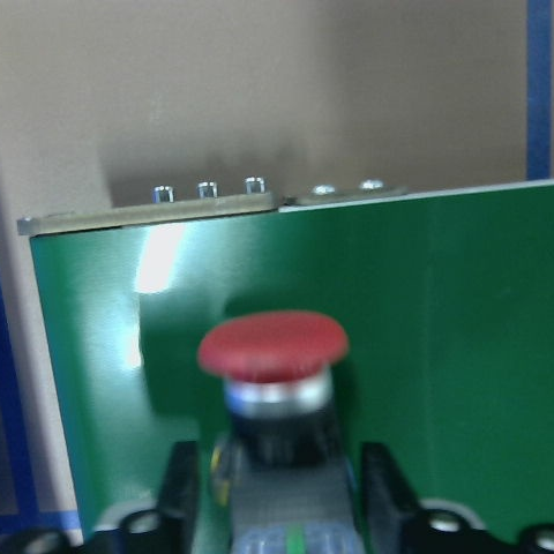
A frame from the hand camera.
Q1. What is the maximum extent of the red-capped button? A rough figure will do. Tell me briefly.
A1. About 47 millimeters, I think.

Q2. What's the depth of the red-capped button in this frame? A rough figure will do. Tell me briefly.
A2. Depth: 156 millimeters.

